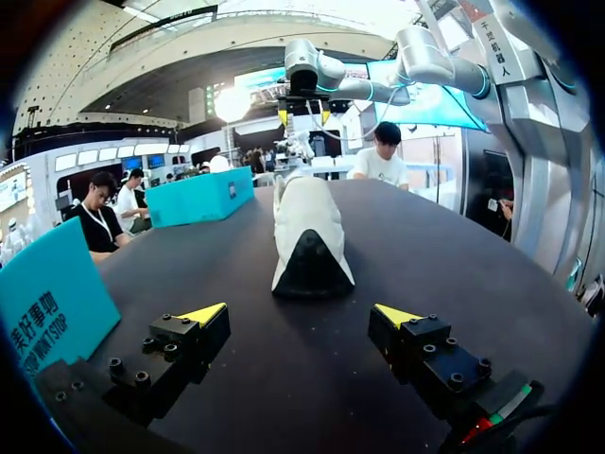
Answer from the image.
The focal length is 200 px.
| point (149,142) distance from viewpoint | 207.2 inches |
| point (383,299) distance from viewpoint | 7.4 inches |
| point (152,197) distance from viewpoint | 20.5 inches |
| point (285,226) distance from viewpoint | 7.5 inches |
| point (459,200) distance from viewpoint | 58.3 inches |
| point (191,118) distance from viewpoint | 216.2 inches |
